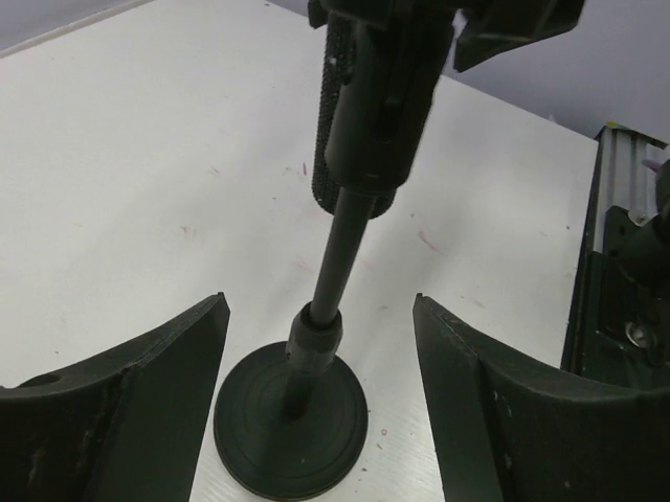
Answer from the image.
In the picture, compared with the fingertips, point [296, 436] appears lower.
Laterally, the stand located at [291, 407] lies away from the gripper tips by 2.5 cm left.
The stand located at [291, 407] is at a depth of 27.6 cm.
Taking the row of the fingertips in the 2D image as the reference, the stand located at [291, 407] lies below it.
